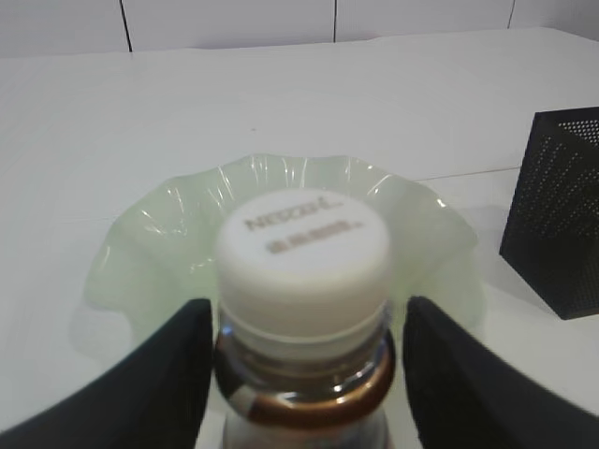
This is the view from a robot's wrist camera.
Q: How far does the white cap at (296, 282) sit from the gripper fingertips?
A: 0.045 m
